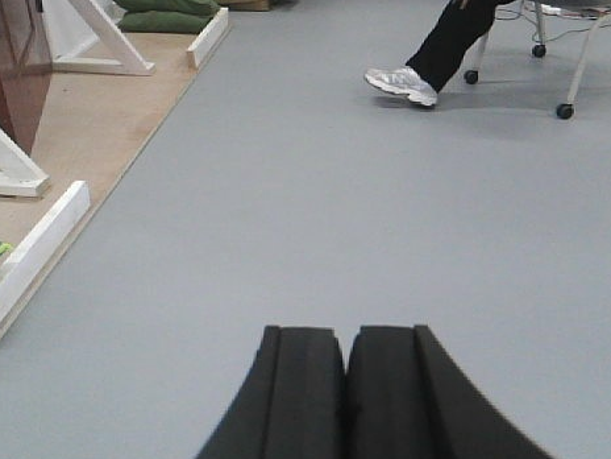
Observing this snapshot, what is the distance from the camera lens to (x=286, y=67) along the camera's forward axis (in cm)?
283.6

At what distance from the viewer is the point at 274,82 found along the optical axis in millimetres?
2703

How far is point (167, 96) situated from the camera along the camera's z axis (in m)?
2.542

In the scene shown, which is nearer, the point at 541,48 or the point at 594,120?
the point at 594,120

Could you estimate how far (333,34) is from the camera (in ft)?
10.589

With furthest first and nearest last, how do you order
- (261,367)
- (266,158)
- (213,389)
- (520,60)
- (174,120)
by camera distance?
(520,60) > (174,120) > (266,158) > (213,389) > (261,367)

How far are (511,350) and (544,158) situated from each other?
37.37 inches

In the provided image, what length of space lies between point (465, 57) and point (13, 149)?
1.946 metres

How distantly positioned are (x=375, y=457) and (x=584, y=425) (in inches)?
50.45

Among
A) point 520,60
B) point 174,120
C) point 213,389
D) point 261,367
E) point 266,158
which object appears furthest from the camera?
point 520,60

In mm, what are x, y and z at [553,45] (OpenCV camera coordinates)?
(1212, -899, 3106)

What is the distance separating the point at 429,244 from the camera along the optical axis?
5.675ft

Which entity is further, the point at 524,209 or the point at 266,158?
the point at 266,158

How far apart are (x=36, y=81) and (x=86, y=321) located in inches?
47.31

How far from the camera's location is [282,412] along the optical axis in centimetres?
11.0

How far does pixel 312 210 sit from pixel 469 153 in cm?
63.8

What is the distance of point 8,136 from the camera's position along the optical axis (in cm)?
195.4

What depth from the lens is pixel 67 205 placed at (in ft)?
5.706

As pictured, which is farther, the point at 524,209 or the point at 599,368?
the point at 524,209

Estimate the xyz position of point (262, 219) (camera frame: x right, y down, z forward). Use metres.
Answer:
(-0.119, -0.028, 1.836)

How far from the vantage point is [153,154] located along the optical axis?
7.081ft

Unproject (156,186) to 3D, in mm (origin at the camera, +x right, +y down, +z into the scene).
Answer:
(-446, -129, 1989)

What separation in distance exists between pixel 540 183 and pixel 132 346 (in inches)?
51.03
